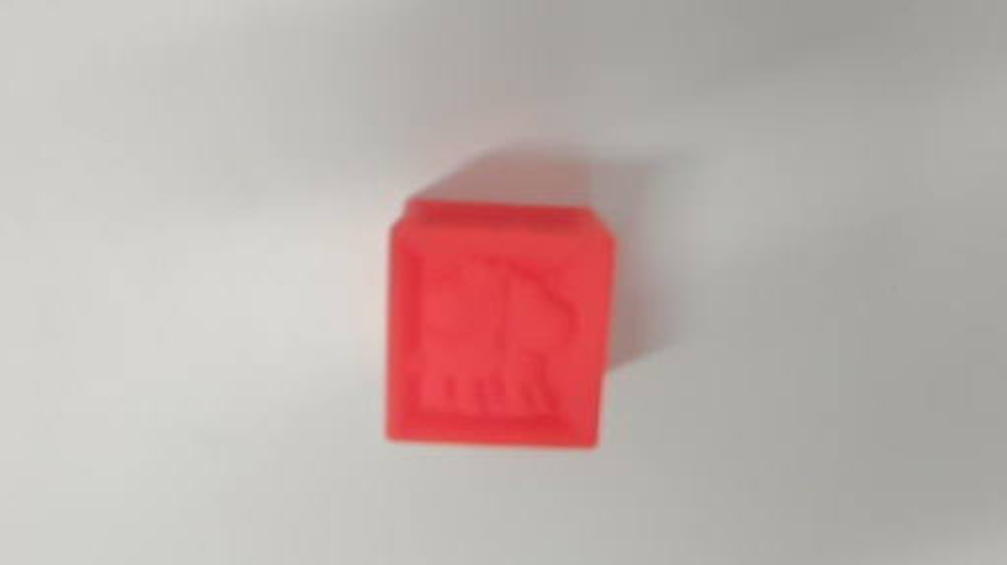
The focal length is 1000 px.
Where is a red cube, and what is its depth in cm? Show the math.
Position in the image: (498, 286)
Opposite edges: (389, 319), (607, 329)
Size in pixels = √((607 - 389)² + (329 - 319)²) = 218 px
Actual size ≈ 5.3 cm
Distance from the camera = focal length × actual size / size in pixels = 1000 × 5.3 / 218 = 24.3 cm
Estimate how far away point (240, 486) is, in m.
0.31
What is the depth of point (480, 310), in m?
0.24
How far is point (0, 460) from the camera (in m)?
0.31
